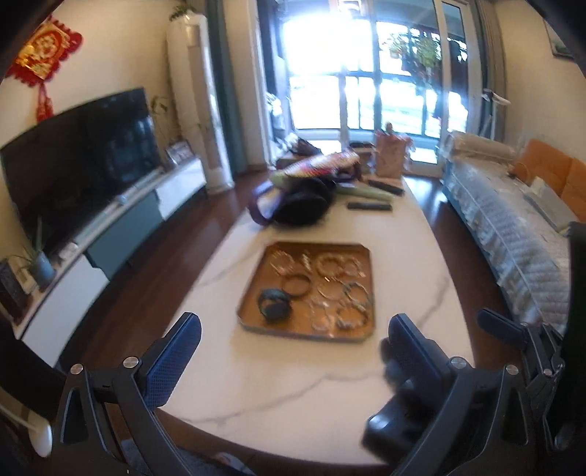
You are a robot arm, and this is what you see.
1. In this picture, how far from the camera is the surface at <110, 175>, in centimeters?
93.2 cm.
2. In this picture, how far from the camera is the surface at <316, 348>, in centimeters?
34.6 cm.
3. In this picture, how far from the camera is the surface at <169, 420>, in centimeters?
24.2 cm.
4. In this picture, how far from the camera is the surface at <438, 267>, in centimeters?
45.6 cm.
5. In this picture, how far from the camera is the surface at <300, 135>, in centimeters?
326.9 cm.
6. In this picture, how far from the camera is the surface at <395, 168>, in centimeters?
84.3 cm.
